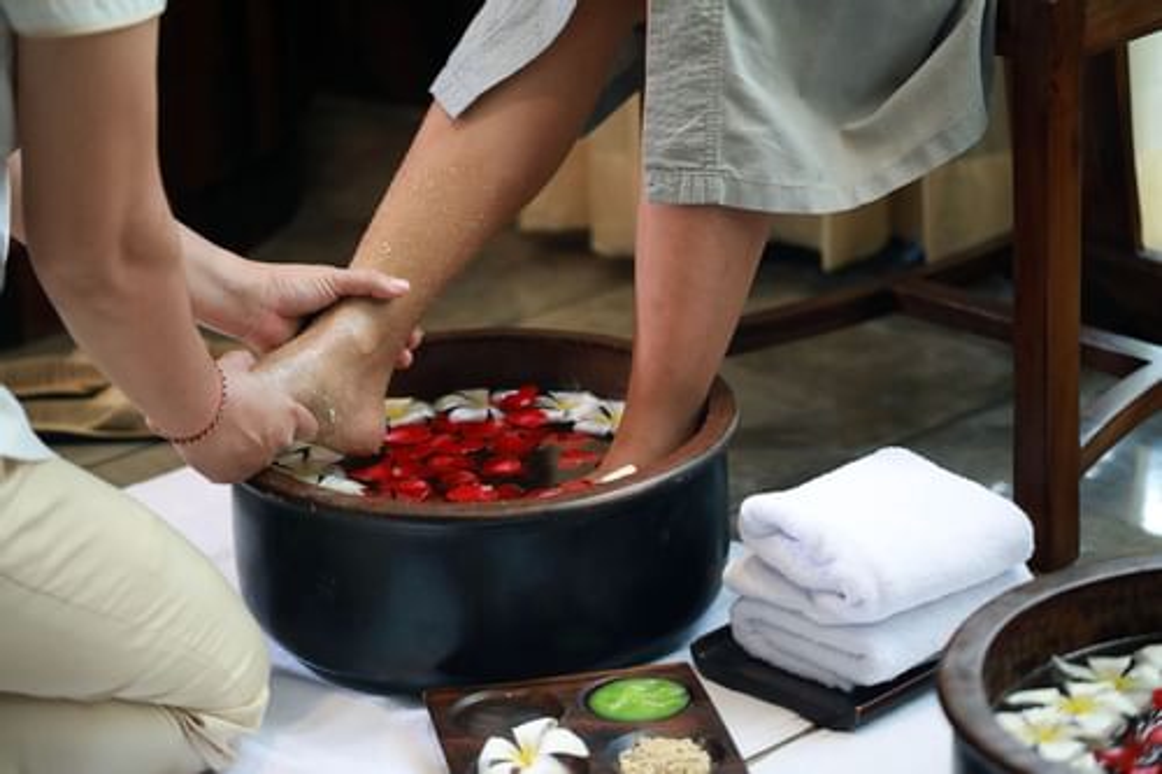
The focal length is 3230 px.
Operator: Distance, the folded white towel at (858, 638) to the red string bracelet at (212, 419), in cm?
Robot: 50.3 cm or so.
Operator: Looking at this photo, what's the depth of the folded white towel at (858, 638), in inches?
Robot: That's 94.3 in.
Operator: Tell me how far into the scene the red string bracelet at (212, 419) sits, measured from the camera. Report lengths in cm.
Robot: About 236.8 cm.
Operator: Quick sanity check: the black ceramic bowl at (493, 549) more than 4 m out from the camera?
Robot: No
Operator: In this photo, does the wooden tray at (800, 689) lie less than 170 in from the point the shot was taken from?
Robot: Yes
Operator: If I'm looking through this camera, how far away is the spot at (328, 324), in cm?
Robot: 256.4 cm, roughly.
